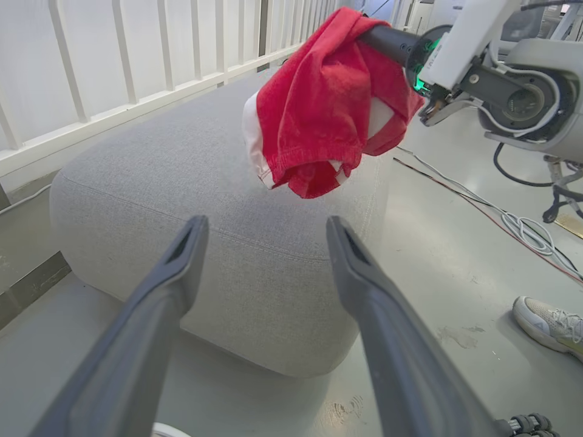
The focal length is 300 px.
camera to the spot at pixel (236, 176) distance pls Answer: Roughly 0.433 m.
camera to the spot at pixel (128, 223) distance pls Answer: Roughly 0.394 m.
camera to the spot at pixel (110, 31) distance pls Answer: Roughly 0.918 m.
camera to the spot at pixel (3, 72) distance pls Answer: Roughly 0.658 m.
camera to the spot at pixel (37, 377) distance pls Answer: Roughly 0.465 m.
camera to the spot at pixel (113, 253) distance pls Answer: Roughly 0.420 m.
